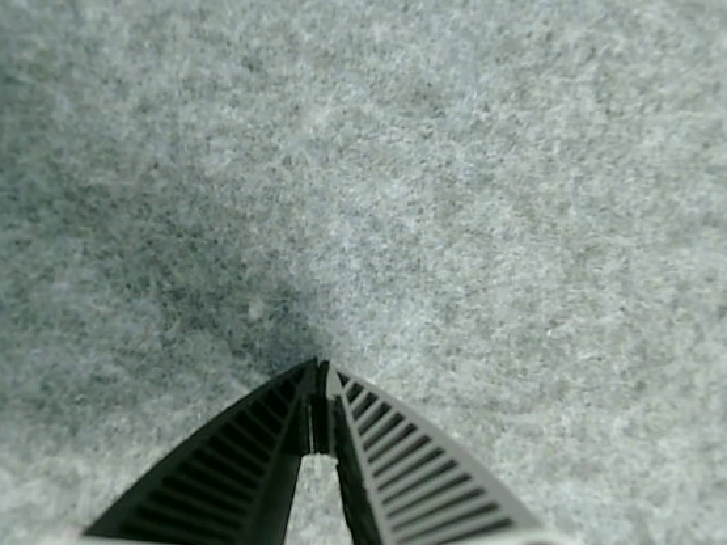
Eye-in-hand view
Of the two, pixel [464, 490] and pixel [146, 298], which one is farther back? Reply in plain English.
pixel [146, 298]
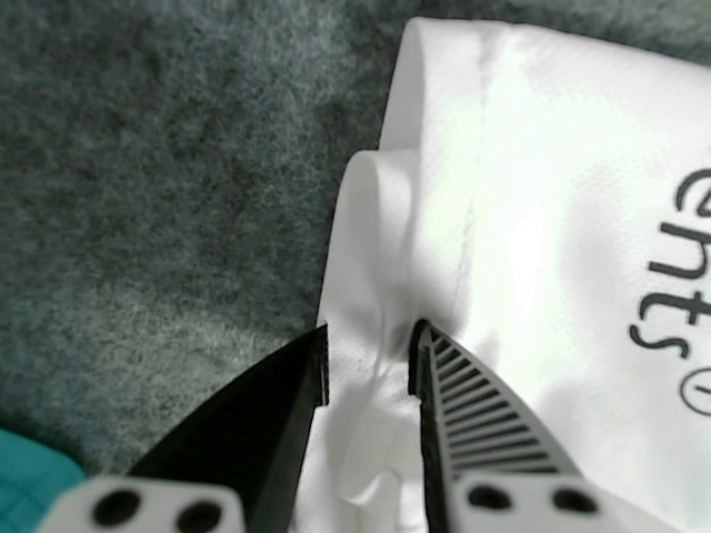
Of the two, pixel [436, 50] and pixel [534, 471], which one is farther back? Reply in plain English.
pixel [436, 50]
